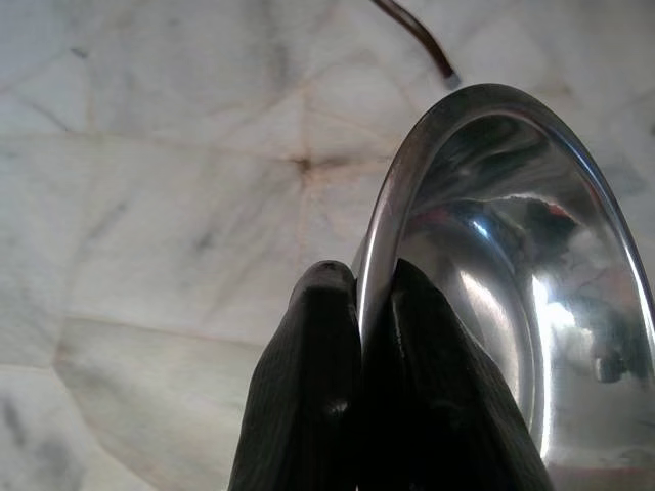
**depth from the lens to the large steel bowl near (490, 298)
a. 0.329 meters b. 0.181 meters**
b

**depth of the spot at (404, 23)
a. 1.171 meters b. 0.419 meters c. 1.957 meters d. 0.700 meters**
d

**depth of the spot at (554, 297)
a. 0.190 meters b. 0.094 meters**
a

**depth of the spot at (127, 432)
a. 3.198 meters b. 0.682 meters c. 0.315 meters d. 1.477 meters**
b

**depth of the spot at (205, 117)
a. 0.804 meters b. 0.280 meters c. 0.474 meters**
a

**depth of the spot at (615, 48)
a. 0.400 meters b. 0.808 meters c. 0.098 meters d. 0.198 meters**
b

